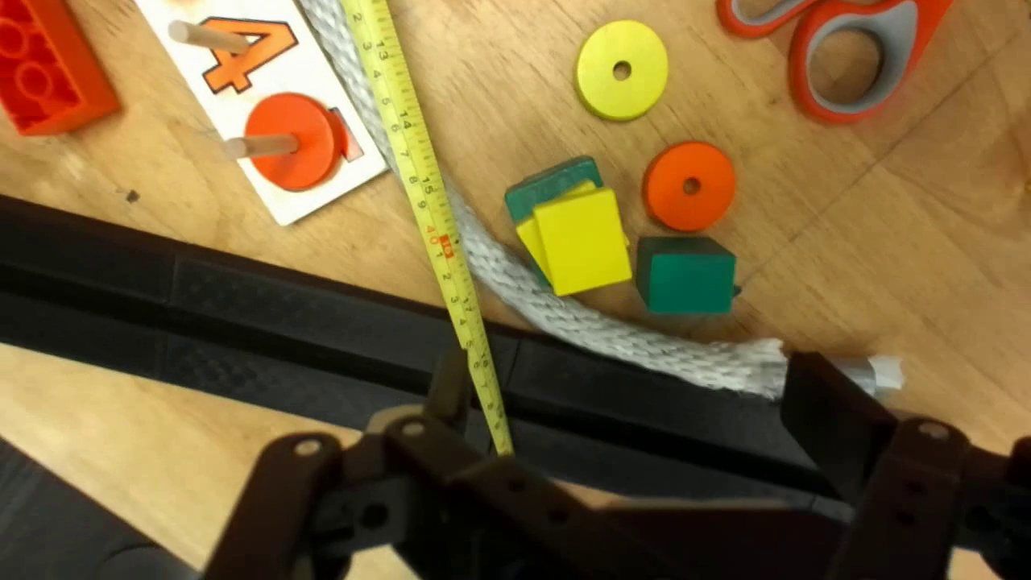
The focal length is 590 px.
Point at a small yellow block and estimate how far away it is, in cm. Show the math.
Location: (577, 218)
Opposite edges: (572, 195), (594, 288)
Apparent size = sqrt((594 - 572)^2 + (288 - 195)^2) = 96 px
Physical size ≈ 3.5 cm
Depth = focal length * physical size / apparent size = 590 * 3.5 / 96 = 21.5 cm
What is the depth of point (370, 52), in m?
0.216
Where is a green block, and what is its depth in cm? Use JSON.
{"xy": [685, 264], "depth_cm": 22.7}
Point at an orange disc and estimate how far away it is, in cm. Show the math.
Location: (689, 178)
Opposite edges: (643, 186), (734, 186)
Apparent size = 734 - 643 = 91 px
Physical size ≈ 3.7 cm
Depth = focal length * physical size / apparent size = 590 * 3.7 / 91 = 24.0 cm
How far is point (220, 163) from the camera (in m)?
0.256
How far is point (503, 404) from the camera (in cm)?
27.4
